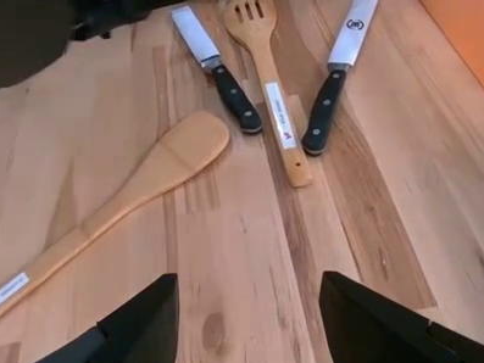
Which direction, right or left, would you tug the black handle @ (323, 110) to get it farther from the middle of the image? right
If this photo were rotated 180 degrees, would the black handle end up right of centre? no
